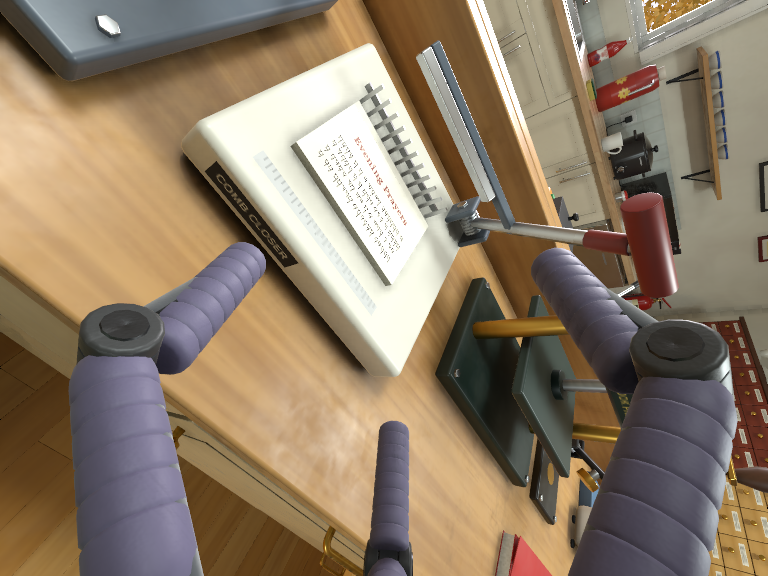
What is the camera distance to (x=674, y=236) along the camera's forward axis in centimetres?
229.4

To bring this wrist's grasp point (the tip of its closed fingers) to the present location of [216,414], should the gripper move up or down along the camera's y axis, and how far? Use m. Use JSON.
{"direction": "down", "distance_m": 0.074}

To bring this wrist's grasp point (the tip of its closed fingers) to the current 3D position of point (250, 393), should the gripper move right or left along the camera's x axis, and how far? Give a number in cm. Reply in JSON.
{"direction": "left", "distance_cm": 10.7}

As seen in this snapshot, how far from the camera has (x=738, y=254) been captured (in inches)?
100.01

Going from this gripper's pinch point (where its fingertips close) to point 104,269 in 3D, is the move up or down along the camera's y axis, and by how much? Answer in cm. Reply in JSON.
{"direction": "up", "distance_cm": 2.7}

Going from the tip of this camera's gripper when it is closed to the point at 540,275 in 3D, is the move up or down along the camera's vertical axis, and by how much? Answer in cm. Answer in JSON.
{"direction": "up", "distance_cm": 1.9}

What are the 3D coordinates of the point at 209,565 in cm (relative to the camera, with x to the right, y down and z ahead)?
(-49.9, 79.3, 97.8)

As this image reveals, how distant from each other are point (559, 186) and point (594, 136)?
357 mm

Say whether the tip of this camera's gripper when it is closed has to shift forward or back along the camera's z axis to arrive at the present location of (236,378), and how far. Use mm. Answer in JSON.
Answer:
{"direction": "forward", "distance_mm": 128}

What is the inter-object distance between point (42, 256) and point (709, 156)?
3.142 m

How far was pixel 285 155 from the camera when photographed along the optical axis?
0.871 feet

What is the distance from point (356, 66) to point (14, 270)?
1.055 ft

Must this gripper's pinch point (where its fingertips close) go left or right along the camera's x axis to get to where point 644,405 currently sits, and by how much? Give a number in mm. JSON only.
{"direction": "right", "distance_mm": 41}

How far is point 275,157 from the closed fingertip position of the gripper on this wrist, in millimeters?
193

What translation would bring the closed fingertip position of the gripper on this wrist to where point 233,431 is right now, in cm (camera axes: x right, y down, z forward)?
(-11.4, 8.9, 12.1)

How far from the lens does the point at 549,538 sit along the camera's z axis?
673mm

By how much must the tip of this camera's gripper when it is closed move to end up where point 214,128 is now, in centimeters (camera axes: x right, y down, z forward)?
(-11.6, -12.1, 9.6)

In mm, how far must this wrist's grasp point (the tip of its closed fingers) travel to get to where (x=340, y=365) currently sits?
220

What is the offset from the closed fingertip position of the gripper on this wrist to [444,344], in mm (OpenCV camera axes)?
(81, 64, 355)

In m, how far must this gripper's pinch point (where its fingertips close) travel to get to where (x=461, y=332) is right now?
0.374
